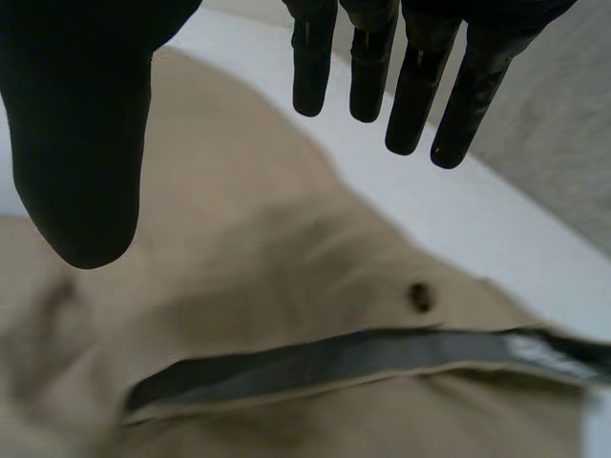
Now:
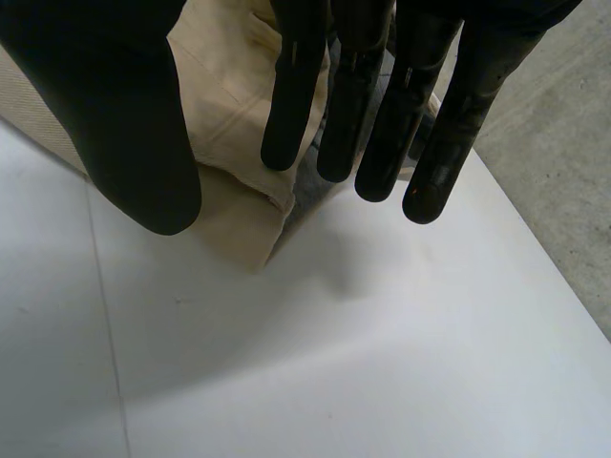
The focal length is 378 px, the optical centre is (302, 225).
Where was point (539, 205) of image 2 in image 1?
[549, 193]
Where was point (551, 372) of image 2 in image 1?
[597, 330]
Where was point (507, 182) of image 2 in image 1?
[517, 182]
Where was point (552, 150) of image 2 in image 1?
[544, 148]
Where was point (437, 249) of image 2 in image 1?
[493, 275]
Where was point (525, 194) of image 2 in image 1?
[535, 187]
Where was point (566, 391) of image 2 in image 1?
out of view
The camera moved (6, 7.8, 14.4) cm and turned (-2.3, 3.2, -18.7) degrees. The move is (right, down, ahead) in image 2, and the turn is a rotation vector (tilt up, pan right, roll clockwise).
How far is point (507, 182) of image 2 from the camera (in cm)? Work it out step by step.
Same point in image 1: (517, 182)
Lens distortion: small
With the camera's turn undone = (517, 182) rotated by (2.3, -3.2, 18.7) degrees = (495, 234)
Shift in y = 234 - 182 = 52 px
Pixels from centre = 234 - 225 = 9 px
Depth = (focal length · move down - pixels from centre · move ahead) / shift = (378 · 7.8 - 9 · 14.4) / 52 = (2948.4 - 129.6) / 52 = 2818.8 / 52 = 54.2 cm
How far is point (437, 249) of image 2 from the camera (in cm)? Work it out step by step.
Same point in image 1: (493, 275)
Lens distortion: small
With the camera's turn undone = (493, 275) rotated by (2.3, -3.2, 18.7) degrees = (444, 312)
Shift in y = 312 - 249 = 63 px
Pixels from centre = 312 - 225 = 87 px
Depth = (focal length · move down - pixels from centre · move ahead) / shift = (378 · 7.8 - 87 · 14.4) / 63 = (2948.4 - 1252.8) / 63 = 1695.6 / 63 = 26.9 cm
